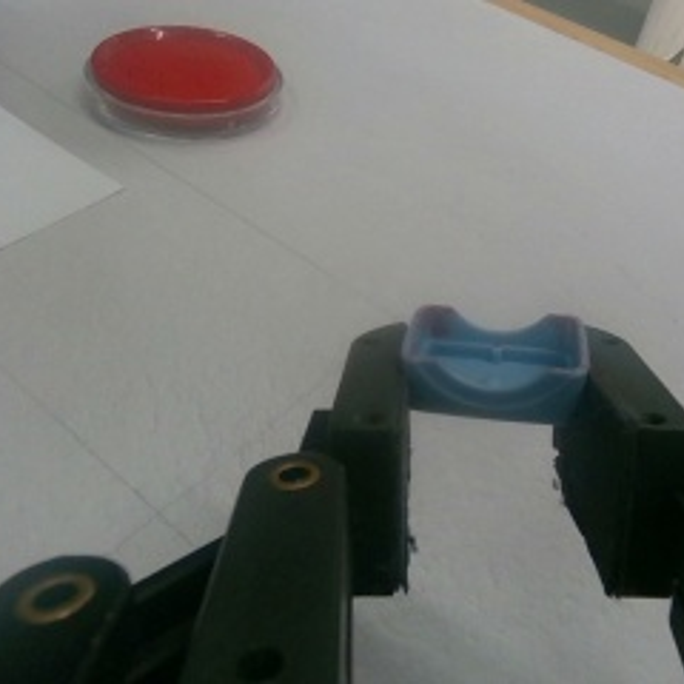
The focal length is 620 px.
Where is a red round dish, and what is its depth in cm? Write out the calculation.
Location: (175, 69)
Opposite edges: (89, 71), (277, 71)
Size in the image = 277 - 89 = 188 px
Physical size: about 7.5 cm
Distance from the camera = focal length * physical size / size in the image = 620 * 7.5 / 188 = 24.7 cm
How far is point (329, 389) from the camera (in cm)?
17.7
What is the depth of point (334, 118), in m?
0.283
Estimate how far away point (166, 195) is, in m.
0.224
